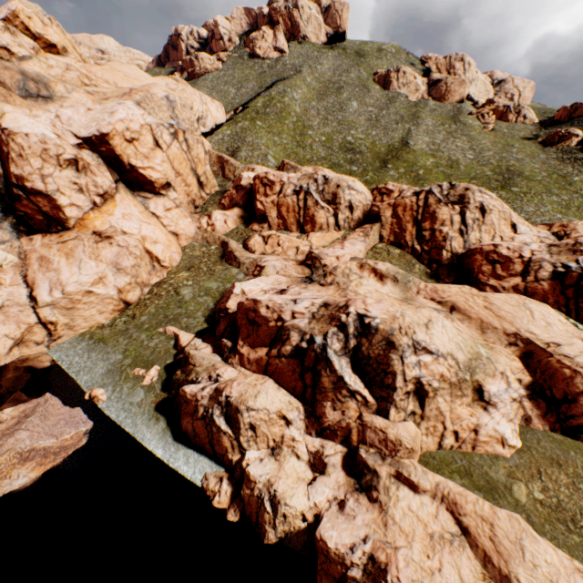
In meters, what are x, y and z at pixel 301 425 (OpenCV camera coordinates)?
(0.69, 8.84, 19.19)

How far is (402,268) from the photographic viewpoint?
34125 millimetres

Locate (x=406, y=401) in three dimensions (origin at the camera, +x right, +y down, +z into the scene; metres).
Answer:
(7.15, 6.81, 18.09)

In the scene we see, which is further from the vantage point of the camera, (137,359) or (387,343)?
(137,359)

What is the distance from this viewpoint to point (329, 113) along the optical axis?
71688mm

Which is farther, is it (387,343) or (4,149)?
(4,149)

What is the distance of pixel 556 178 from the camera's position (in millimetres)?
50125

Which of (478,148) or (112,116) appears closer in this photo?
(112,116)

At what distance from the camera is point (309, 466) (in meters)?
18.2

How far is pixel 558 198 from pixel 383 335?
47512 mm

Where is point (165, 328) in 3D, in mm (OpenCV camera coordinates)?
(-11916, 3484, 27531)

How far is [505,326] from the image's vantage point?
24297 mm

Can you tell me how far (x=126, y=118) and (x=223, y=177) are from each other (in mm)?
20490

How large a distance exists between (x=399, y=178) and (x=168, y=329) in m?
46.4

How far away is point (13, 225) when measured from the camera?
32062 mm

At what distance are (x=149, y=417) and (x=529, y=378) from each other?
1084 inches

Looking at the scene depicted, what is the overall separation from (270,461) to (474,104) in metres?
96.5

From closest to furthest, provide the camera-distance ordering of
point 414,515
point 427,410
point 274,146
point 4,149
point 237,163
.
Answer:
point 414,515 < point 427,410 < point 4,149 < point 237,163 < point 274,146

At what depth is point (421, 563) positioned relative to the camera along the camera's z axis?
43.1ft

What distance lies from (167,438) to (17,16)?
61.4 m

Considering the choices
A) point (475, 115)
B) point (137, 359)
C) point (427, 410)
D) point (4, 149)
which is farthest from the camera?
point (475, 115)

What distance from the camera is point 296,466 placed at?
59.0 ft

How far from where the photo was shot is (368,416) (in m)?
18.1
